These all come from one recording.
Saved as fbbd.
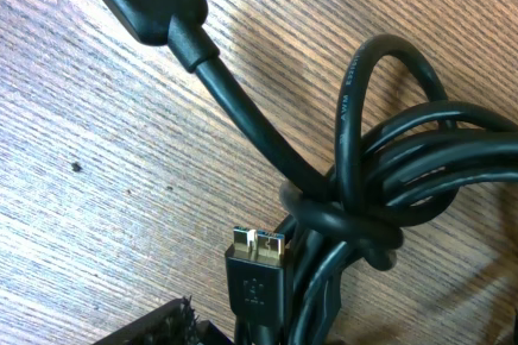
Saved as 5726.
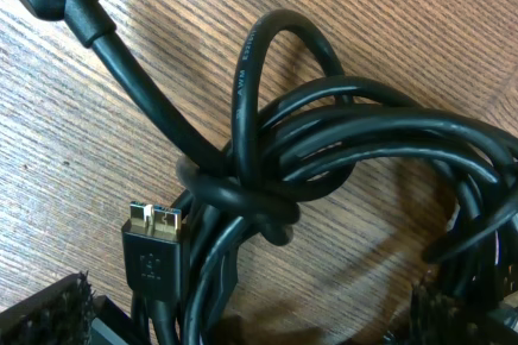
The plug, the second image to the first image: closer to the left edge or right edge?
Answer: Right edge.
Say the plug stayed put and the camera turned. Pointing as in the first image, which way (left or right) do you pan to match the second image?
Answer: Right.
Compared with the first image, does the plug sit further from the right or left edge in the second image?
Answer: Right.
